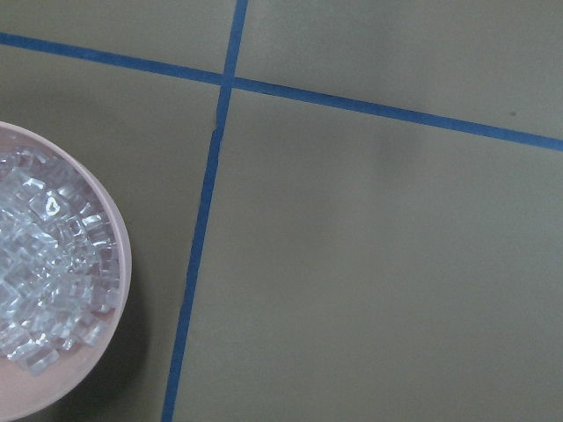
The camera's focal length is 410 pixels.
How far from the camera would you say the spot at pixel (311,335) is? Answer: About 37.1 centimetres
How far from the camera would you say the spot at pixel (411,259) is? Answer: About 37.3 centimetres
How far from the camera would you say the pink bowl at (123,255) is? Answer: About 27.4 centimetres
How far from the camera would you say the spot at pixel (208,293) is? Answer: About 36.5 centimetres
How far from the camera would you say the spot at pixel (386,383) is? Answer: About 37.5 centimetres
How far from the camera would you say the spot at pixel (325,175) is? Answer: About 36.7 centimetres
